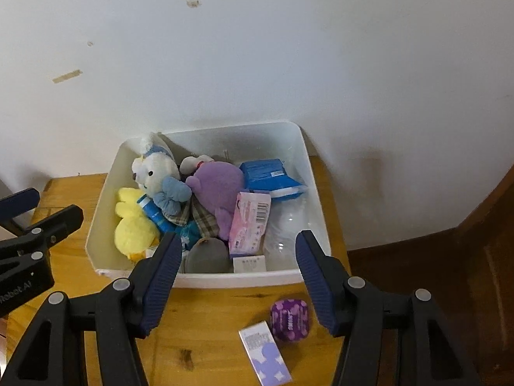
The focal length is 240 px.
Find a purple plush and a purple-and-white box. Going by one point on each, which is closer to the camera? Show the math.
Purple plush: pixel (215, 184), depth ~ 32.7 cm
Purple-and-white box: pixel (265, 358), depth ~ 21.7 cm
Comparison: 21.7 < 32.7
Closer to the camera: purple-and-white box
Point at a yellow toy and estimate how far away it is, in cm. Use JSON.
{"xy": [135, 231], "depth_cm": 31.8}
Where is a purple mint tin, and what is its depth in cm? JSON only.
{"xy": [289, 314], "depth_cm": 25.2}
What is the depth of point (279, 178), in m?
0.334
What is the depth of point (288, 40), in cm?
27.6
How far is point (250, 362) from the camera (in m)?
0.236
